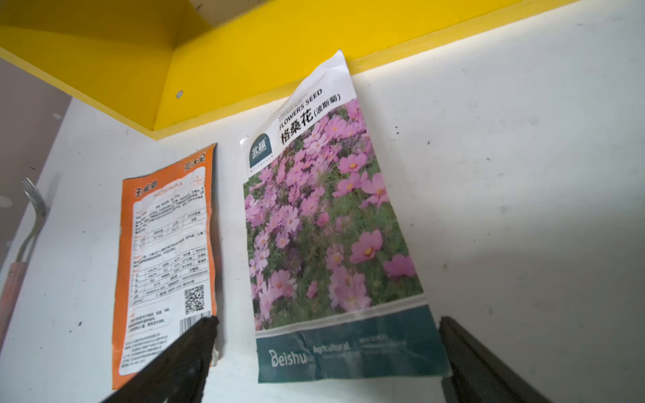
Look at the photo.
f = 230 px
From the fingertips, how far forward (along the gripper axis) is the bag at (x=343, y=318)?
0.3 in
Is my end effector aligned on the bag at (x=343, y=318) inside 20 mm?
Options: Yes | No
Yes
